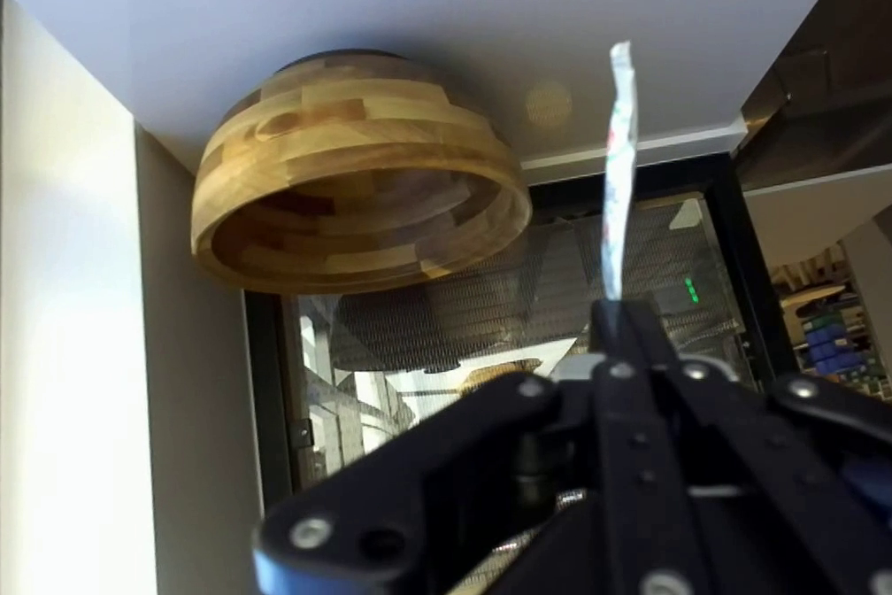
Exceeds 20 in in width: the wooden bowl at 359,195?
no
